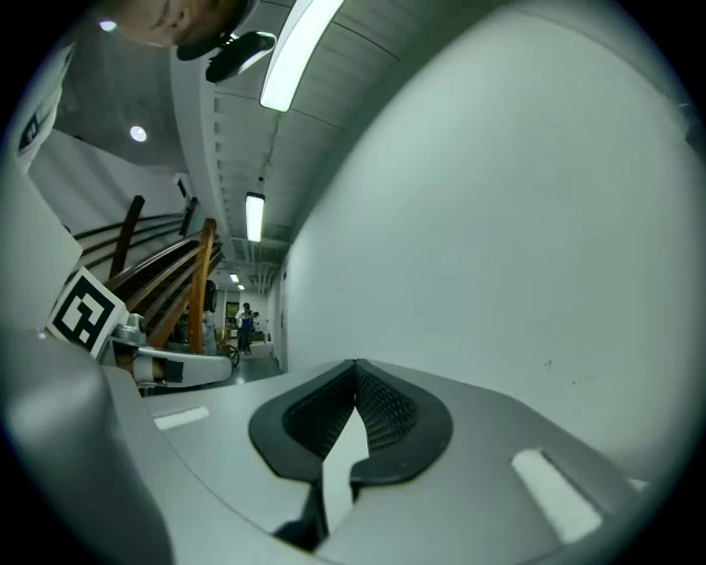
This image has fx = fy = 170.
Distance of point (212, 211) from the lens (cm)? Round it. 167 centimetres
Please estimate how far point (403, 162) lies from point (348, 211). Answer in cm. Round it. 43 centimetres
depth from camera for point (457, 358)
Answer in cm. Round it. 34 centimetres
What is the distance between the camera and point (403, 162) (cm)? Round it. 55 centimetres
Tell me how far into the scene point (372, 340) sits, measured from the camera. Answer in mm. 628 millimetres
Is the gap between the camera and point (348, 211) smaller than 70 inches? yes
